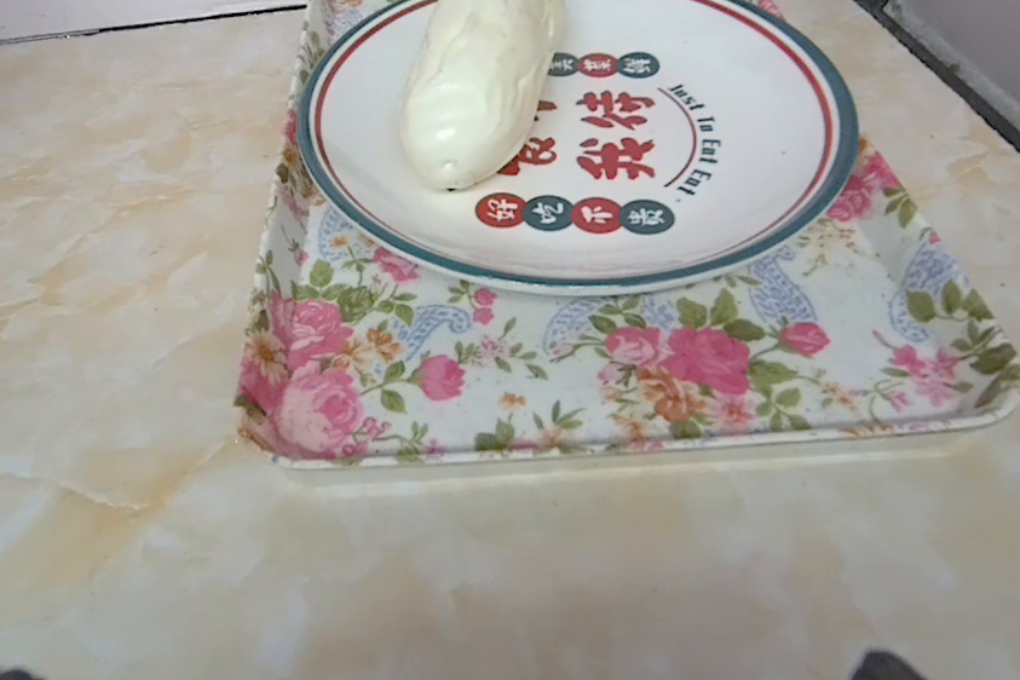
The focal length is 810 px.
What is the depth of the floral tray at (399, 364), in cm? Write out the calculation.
True span ≈ 22.4 cm
Edge pixels: (254, 289), (992, 314)
Span in pixels = √((992 − 254)² + (314 − 289)²) = 738 px
Distance = focal length × true span ÷ span in pixels = 810 × 22.4 ÷ 738 = 24.6 cm
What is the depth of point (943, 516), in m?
0.213
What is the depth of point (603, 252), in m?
0.273
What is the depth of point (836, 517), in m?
0.214
